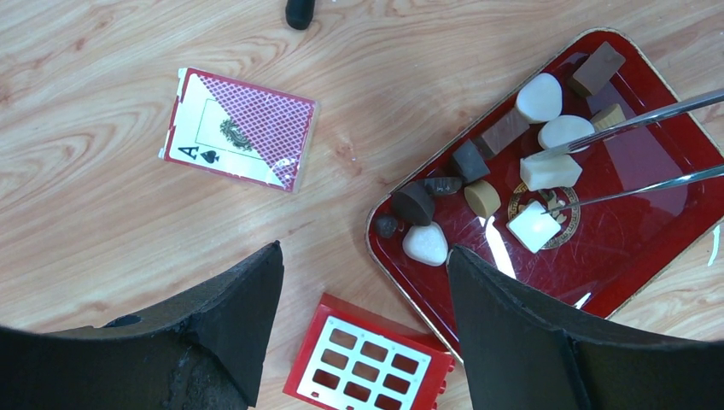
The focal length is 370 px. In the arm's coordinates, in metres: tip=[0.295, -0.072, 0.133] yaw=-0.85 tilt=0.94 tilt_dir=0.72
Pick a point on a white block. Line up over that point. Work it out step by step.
White block: pixel (550, 171)
Spot straight below the gripper: (364, 241)
Error right in the picture ≈ 0.129 m
Error up in the picture ≈ 0.050 m
Picture right, in the arm's axes = (cos(yaw), sin(yaw)) = (cos(-0.85), sin(-0.85)) = (0.660, -0.751)
Picture up, in the arm's axes = (-sin(yaw), cos(yaw)) = (0.751, 0.660)
Move = error right * picture right + error up * picture up = 0.129 * (0.660, -0.751) + 0.050 * (0.751, 0.660) = (0.123, -0.064) m
New position = tip + move = (0.295, -0.072) + (0.123, -0.064) = (0.418, -0.136) m
Length of the move = sqrt(0.123^2 + (-0.064)^2) = 0.139 m
Already lined up (within 0.02 m)? 0.139 >= 0.02, so no
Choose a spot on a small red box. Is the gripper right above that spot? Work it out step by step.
Small red box: pixel (371, 363)
Spot straight below the gripper: (364, 241)
Error right in the picture ≈ 0.006 m
Error up in the picture ≈ -0.080 m
Picture right, in the arm's axes = (cos(yaw), sin(yaw)) = (cos(-0.85), sin(-0.85)) = (0.660, -0.751)
Picture up, in the arm's axes = (-sin(yaw), cos(yaw)) = (0.751, 0.660)
Move = error right * picture right + error up * picture up = 0.006 * (0.660, -0.751) + (-0.080) * (0.751, 0.660) = (-0.056, -0.057) m
New position = tip + move = (0.295, -0.072) + (-0.056, -0.057) = (0.239, -0.129) m
Length of the move = sqrt((-0.056)^2 + (-0.057)^2) = 0.080 m
Lined up (within 0.02 m)? 0.080 >= 0.02, so no
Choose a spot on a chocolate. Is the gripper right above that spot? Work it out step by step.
Chocolate: pixel (426, 243)
Spot straight below the gripper: (364, 241)
Error right in the picture ≈ 0.043 m
Error up in the picture ≈ -0.001 m
Picture right, in the arm's axes = (cos(yaw), sin(yaw)) = (cos(-0.85), sin(-0.85)) = (0.660, -0.751)
Picture up, in the arm's axes = (-sin(yaw), cos(yaw)) = (0.751, 0.660)
Move = error right * picture right + error up * picture up = 0.043 * (0.660, -0.751) + (-0.001) * (0.751, 0.660) = (0.028, -0.033) m
New position = tip + move = (0.295, -0.072) + (0.028, -0.033) = (0.323, -0.105) m
Length of the move = sqrt(0.028^2 + (-0.033)^2) = 0.043 m
Lined up (within 0.02 m)? 0.043 >= 0.02, so no
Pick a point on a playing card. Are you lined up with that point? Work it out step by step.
Playing card: pixel (239, 128)
Spot straight below the gripper: (364, 241)
Error right in the picture ≈ -0.086 m
Error up in the picture ≈ 0.074 m
Picture right, in the arm's axes = (cos(yaw), sin(yaw)) = (cos(-0.85), sin(-0.85)) = (0.660, -0.751)
Picture up, in the arm's axes = (-sin(yaw), cos(yaw)) = (0.751, 0.660)
Move = error right * picture right + error up * picture up = -0.086 * (0.660, -0.751) + 0.074 * (0.751, 0.660) = (-0.001, 0.113) m
New position = tip + move = (0.295, -0.072) + (-0.001, 0.113) = (0.294, 0.041) m
Length of the move = sqrt((-0.001)^2 + 0.113^2) = 0.113 m
Lined up (within 0.02 m)? 0.113 >= 0.02, so no
